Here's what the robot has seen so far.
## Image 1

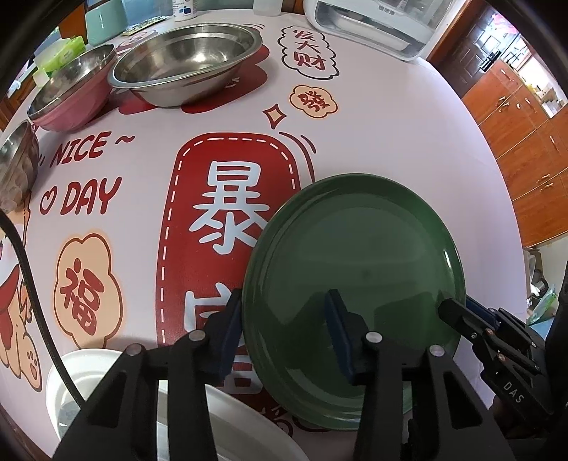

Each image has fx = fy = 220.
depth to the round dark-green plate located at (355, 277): 13.5 centimetres
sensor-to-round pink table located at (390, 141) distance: 19.0 centimetres
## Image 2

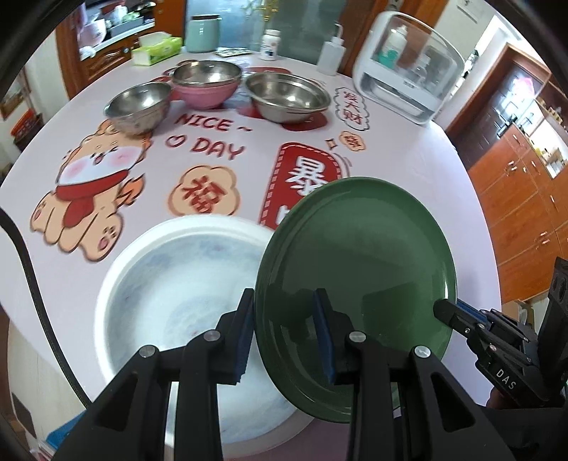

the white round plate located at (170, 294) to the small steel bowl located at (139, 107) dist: 29.8 centimetres
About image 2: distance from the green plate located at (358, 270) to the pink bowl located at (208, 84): 31.0 centimetres
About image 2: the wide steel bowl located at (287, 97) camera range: 34.6 centimetres
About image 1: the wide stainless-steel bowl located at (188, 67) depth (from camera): 17.1 centimetres
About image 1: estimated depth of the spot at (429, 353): 6.2 centimetres
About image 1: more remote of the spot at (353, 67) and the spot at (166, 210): the spot at (353, 67)
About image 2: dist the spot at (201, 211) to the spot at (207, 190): 2.9 centimetres
